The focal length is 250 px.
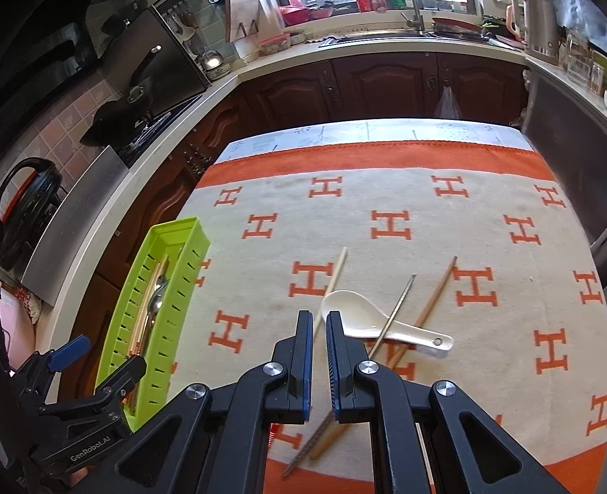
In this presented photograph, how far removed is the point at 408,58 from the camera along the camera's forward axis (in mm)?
608

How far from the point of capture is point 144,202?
1.589 feet

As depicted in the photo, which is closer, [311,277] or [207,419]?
[207,419]

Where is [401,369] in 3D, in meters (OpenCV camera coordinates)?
(0.085, 0.107, 0.187)

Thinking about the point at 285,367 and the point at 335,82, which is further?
the point at 335,82

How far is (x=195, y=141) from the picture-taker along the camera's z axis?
632mm

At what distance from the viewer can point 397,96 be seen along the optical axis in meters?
0.739

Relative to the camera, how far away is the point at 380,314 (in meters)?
0.216

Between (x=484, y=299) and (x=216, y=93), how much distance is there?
0.864m

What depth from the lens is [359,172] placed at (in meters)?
0.354

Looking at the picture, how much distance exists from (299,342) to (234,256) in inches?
9.89

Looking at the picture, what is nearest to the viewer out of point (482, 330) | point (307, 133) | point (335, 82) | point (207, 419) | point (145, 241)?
point (207, 419)

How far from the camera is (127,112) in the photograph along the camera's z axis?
52.2cm

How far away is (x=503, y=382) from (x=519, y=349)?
0.036 meters

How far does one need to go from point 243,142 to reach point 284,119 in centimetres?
46.2

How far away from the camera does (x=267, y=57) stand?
2.824 ft

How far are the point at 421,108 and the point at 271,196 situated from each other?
0.750m

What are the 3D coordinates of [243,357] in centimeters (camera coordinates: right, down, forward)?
(-6.5, 11.5, 23.9)

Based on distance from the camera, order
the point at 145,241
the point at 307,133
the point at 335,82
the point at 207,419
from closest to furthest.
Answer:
1. the point at 207,419
2. the point at 145,241
3. the point at 307,133
4. the point at 335,82

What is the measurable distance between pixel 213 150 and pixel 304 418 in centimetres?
79.5

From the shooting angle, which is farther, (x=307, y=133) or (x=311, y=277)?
(x=307, y=133)

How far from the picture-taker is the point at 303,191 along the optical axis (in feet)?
1.191

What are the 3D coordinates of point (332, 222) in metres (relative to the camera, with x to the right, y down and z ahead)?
(0.036, -0.031, 0.311)
